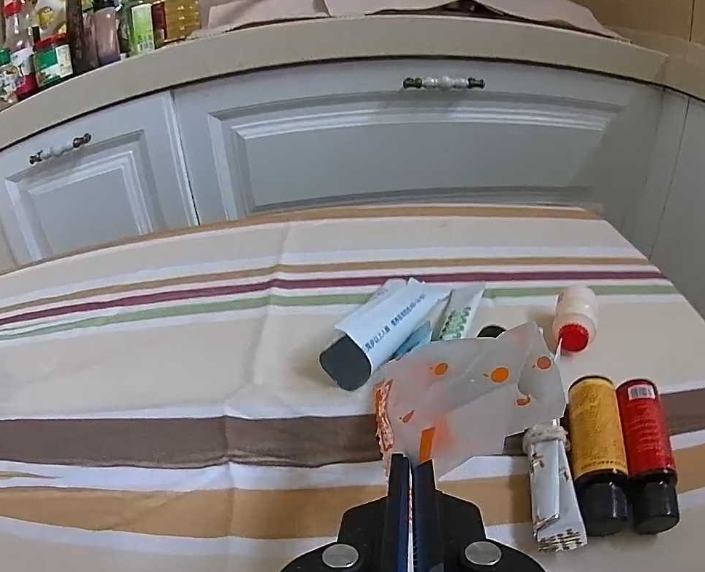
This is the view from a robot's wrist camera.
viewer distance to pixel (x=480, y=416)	127 millimetres
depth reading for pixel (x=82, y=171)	608 millimetres
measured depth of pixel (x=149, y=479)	177 millimetres
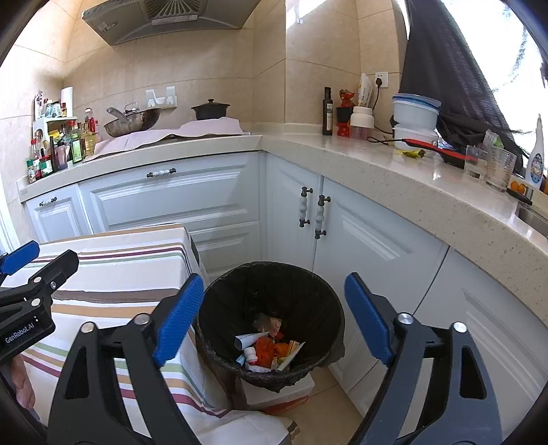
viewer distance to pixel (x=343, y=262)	480 millimetres
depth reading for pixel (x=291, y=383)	279 millimetres
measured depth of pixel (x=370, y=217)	373 millimetres
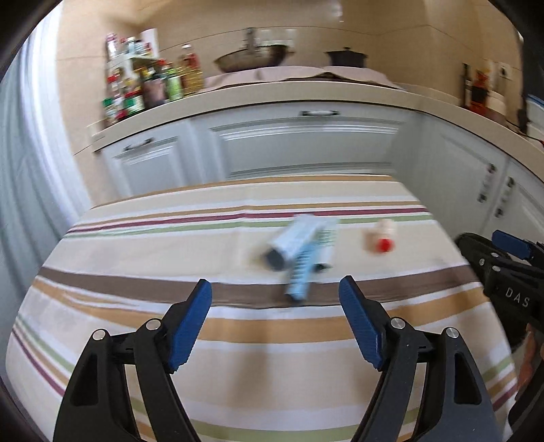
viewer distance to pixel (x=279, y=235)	214 millimetres
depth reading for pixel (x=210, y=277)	214 millimetres
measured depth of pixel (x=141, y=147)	560 millimetres
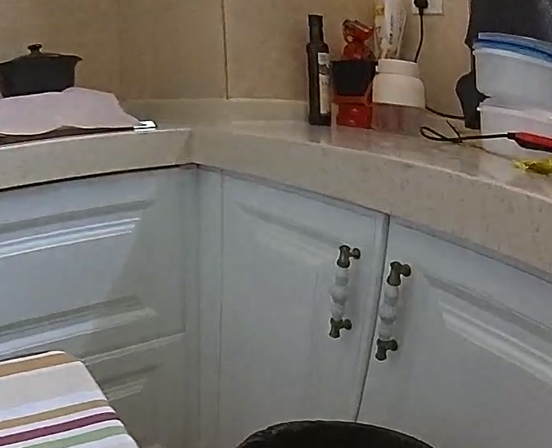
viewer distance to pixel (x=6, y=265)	674 millimetres
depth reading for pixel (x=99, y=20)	1231 millimetres
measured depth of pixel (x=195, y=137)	815 millimetres
